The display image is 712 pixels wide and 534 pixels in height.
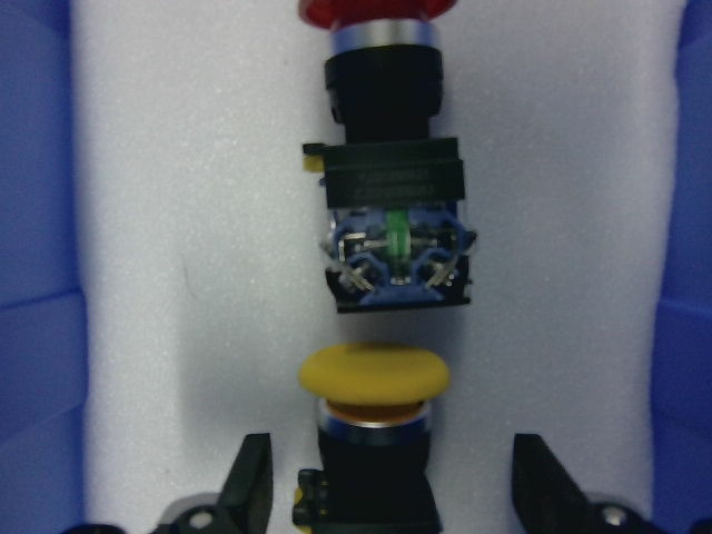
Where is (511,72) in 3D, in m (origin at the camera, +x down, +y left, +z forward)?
(-0.067, -0.052, 0.179)

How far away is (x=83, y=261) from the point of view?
0.185 meters

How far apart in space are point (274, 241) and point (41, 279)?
76 millimetres

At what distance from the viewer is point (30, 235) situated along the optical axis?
0.530 ft

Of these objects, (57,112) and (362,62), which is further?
(57,112)

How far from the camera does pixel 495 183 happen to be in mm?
181

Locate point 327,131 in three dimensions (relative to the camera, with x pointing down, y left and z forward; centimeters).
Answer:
(-4.7, 1.2, 18.1)

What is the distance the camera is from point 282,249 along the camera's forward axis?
18.3 centimetres

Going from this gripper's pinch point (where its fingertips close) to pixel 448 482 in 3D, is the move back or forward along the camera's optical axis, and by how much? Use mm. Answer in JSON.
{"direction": "forward", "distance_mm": 29}

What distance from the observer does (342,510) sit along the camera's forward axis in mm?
148

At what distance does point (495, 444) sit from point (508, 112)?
0.363 feet

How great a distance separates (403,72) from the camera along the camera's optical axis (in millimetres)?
147

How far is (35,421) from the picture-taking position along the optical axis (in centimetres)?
16.1

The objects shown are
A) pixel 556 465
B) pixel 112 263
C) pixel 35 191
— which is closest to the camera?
pixel 556 465

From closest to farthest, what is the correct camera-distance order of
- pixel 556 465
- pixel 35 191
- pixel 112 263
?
pixel 556 465
pixel 35 191
pixel 112 263

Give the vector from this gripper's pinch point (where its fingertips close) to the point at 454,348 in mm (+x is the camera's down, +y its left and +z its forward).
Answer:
(-29, -22, 25)

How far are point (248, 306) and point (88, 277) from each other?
0.059 m

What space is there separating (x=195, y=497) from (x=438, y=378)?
0.103m

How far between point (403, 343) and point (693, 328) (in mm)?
96

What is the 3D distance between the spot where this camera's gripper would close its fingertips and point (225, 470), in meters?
0.068

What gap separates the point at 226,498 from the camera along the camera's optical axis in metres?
0.116

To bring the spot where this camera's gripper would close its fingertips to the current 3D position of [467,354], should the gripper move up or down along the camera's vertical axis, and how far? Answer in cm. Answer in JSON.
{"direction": "up", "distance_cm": 2.7}

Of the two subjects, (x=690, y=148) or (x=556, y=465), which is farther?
(x=690, y=148)

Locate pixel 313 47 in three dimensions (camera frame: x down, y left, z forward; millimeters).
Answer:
(-76, 17, 179)

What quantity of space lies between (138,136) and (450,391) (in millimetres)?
144

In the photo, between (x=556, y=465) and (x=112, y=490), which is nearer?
(x=556, y=465)

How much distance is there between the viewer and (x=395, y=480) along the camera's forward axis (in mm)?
147
